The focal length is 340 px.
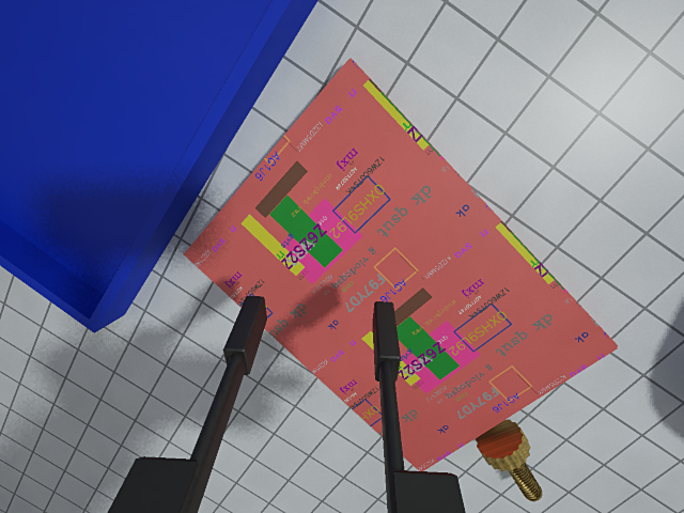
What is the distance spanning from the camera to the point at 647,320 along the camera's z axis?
158 mm

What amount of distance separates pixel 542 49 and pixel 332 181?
0.098 metres

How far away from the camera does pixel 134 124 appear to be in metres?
0.160

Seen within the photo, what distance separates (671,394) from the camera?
0.547 feet

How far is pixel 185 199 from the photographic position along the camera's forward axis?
15.9 centimetres

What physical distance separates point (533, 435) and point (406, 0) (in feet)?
0.718

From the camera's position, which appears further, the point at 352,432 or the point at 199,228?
the point at 352,432

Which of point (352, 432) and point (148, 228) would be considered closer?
point (148, 228)

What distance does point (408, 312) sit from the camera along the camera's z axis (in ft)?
0.533

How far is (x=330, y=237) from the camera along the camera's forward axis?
0.515 feet

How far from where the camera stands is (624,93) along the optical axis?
135 mm

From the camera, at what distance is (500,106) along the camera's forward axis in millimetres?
141

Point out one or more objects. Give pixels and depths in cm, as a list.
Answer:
- bolt (509, 454): 16.1 cm
- book (408, 247): 15.4 cm

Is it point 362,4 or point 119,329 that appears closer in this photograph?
point 362,4

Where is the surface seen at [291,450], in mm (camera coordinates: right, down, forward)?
(-31, 119, 207)

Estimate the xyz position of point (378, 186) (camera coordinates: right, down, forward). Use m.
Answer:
(0.016, -0.031, 0.148)

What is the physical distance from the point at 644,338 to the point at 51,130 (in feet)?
0.996

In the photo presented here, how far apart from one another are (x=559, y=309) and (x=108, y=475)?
300 mm
